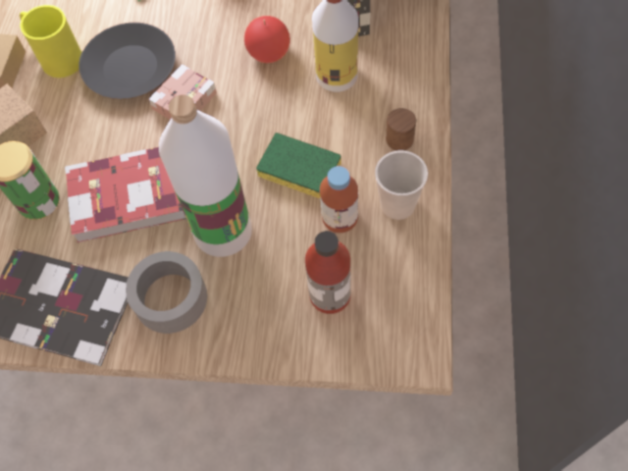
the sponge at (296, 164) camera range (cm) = 117.8
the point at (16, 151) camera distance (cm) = 109.4
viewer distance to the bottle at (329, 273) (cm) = 97.8
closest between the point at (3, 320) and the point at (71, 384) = point at (3, 320)
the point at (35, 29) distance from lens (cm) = 127.9
